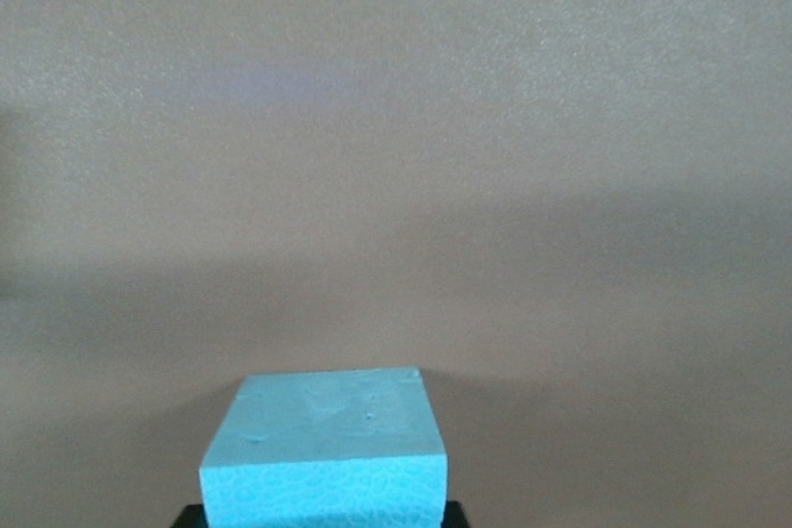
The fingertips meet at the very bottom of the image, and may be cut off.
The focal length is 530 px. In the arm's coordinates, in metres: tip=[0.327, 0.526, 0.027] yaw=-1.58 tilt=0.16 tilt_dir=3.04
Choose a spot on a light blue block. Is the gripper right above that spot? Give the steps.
Light blue block: at (323, 449)
Spot straight below the gripper: (325, 520)
Offset right in the picture ≈ 0.002 m
Offset up in the picture ≈ 0.038 m
Picture right, in the arm's axes = (cos(yaw), sin(yaw)) = (cos(-1.58), sin(-1.58)) = (-0.009, -1.000)
Picture up, in the arm's axes = (-sin(yaw), cos(yaw)) = (1.000, -0.009)
Move = offset right * picture right + offset up * picture up = 0.002 * (-0.009, -1.000) + 0.038 * (1.000, -0.009) = (0.038, -0.002) m
Target = tip + move = (0.327, 0.526) + (0.038, -0.002) = (0.365, 0.524) m
Distance to move = sqrt(0.038^2 + (-0.002)^2) = 0.038 m
Lined up (within 0.02 m)? 0.038 >= 0.02, so no
